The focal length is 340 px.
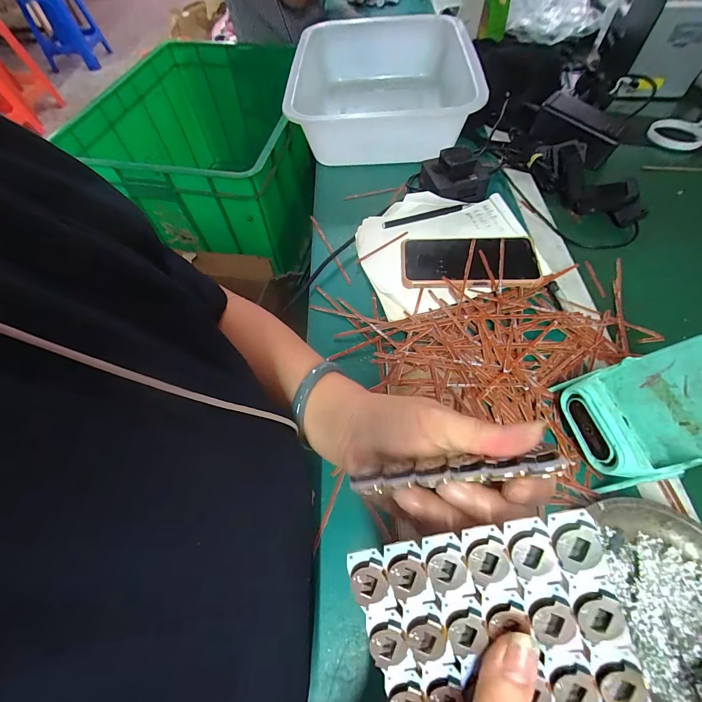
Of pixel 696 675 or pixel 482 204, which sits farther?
pixel 482 204

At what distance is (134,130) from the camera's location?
3.178ft

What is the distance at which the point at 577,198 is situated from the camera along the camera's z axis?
0.466 m

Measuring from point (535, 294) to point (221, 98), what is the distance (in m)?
1.205

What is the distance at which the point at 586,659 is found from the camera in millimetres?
142

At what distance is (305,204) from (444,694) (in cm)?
103.8

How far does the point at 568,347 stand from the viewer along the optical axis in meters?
0.364

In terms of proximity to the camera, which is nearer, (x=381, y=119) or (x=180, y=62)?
(x=381, y=119)

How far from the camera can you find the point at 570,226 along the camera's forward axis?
0.514m

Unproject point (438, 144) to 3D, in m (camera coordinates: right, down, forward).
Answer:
(0.133, -0.312, 0.514)

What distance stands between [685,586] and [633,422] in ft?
0.399

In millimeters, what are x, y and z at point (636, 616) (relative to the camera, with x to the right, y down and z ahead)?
(208, 193, 247)

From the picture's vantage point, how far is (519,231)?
447 millimetres

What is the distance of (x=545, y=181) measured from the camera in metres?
0.518

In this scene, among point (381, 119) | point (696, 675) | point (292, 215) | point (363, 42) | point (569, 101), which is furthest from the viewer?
point (292, 215)

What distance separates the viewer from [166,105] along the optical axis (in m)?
1.090

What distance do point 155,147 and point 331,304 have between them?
3.199ft

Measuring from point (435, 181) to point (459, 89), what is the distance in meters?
0.345

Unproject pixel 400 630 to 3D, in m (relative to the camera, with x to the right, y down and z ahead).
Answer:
(0.022, 0.127, 0.154)

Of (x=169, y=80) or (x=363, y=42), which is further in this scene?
(x=169, y=80)

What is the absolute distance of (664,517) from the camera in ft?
0.894

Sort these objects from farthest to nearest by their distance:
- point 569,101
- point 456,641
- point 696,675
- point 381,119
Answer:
point 569,101, point 381,119, point 696,675, point 456,641

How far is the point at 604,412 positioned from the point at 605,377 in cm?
4.3
